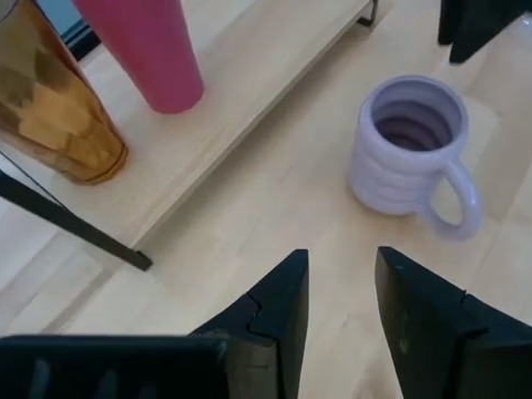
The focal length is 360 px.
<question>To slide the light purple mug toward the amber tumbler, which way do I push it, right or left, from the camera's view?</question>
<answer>left</answer>
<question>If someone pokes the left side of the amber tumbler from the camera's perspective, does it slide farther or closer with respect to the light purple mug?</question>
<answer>closer</answer>
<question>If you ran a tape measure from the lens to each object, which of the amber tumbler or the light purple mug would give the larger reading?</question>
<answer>the light purple mug</answer>
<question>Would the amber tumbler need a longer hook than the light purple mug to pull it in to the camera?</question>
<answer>no</answer>
